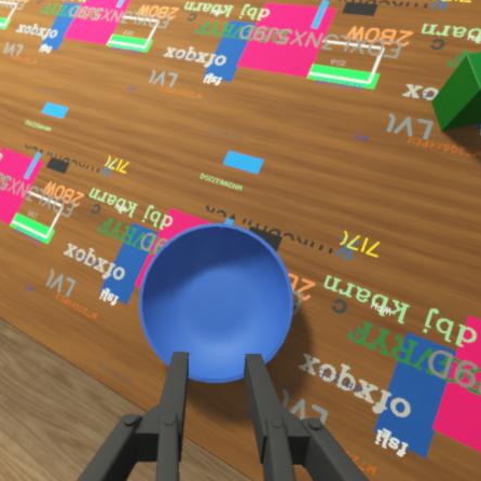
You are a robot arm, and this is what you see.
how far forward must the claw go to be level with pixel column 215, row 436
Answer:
about 4.1 cm
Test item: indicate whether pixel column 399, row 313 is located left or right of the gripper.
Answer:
right
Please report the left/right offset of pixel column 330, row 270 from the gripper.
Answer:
10.1 cm right
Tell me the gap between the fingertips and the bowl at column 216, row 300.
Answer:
about 9.3 cm
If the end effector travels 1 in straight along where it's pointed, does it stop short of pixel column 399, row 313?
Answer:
yep
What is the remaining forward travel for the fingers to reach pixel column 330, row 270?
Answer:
about 8.8 cm
